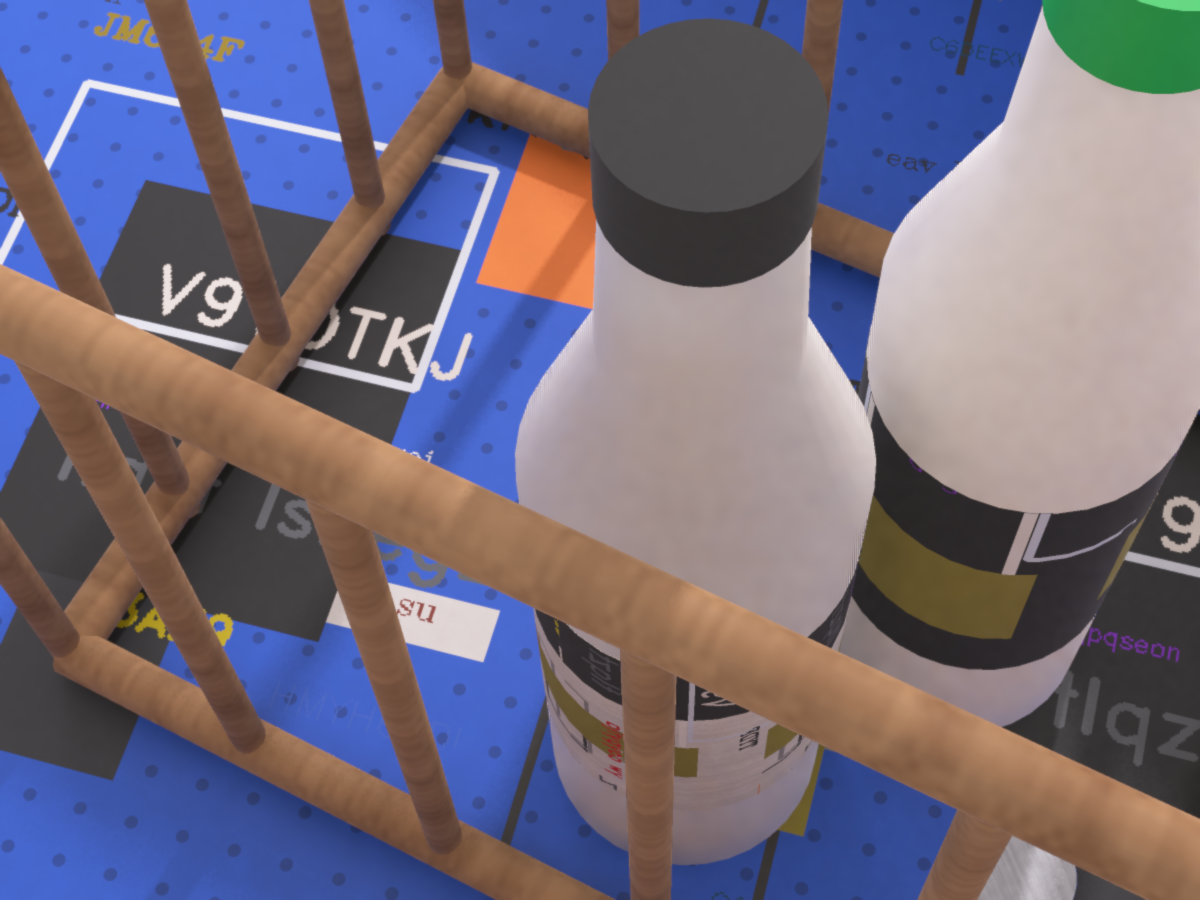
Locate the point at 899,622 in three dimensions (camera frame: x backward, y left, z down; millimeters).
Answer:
(-409, -62, 36)

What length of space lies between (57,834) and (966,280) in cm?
24.8

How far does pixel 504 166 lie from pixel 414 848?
189mm

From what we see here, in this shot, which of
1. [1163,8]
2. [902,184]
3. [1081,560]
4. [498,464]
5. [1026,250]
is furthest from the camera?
[902,184]

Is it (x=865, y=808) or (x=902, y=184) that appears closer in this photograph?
(x=865, y=808)

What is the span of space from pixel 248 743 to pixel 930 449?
173 millimetres

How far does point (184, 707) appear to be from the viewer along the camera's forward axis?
0.443 metres

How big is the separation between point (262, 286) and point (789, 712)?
0.248m

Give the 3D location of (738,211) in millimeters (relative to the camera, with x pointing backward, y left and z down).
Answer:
(-241, -17, -29)

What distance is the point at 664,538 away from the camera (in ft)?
0.995

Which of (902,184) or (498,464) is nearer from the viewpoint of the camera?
(498,464)

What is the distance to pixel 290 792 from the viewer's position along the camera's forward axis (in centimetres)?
43.9

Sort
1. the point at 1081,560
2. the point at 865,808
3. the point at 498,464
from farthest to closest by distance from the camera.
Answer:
the point at 498,464 > the point at 865,808 > the point at 1081,560

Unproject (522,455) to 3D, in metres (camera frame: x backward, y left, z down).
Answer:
(-0.326, 0.013, 0.001)

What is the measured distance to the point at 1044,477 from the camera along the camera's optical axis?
336 millimetres

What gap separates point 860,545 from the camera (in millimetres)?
334

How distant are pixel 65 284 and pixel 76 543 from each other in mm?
109

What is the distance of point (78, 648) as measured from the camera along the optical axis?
1.478ft

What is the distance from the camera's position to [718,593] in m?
0.311

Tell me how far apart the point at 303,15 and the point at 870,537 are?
251mm

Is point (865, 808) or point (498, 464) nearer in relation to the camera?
point (865, 808)

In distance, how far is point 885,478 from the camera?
0.369 metres

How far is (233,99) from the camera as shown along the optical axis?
1.769 ft
